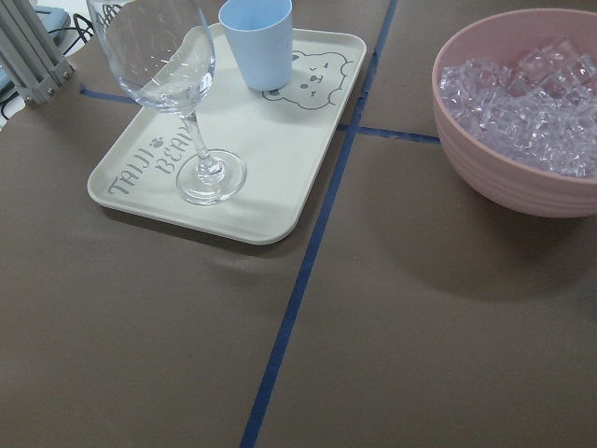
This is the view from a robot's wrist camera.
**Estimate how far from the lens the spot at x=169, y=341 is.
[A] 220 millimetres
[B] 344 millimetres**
[B] 344 millimetres

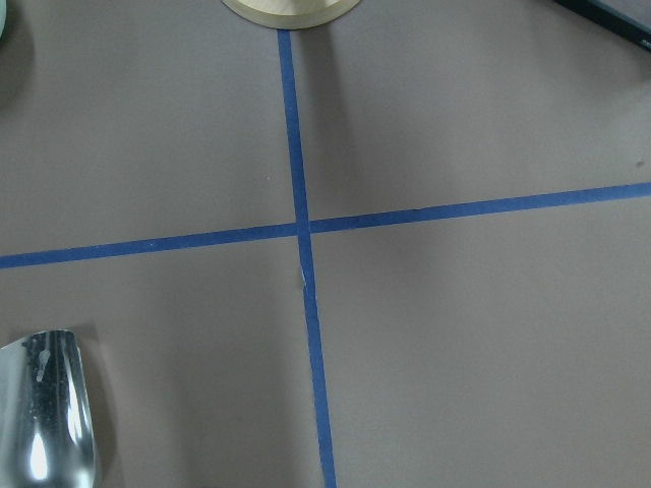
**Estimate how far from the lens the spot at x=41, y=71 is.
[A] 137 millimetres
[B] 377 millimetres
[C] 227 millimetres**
[B] 377 millimetres

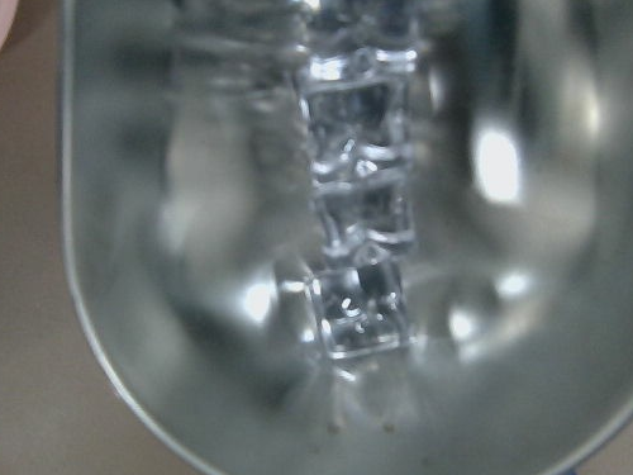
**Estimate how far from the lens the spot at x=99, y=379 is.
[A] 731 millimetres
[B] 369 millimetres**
[B] 369 millimetres

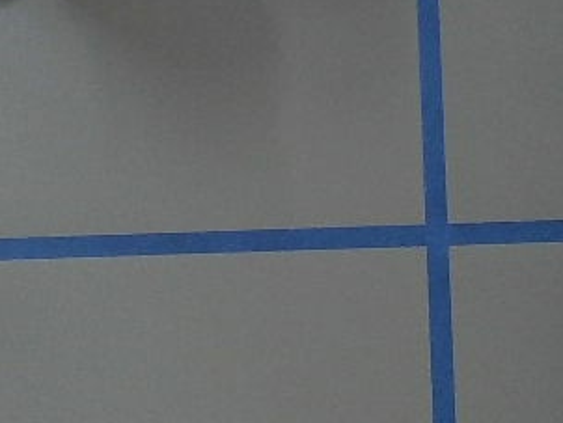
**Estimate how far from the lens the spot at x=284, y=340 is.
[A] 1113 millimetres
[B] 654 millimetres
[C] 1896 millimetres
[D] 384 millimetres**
[D] 384 millimetres

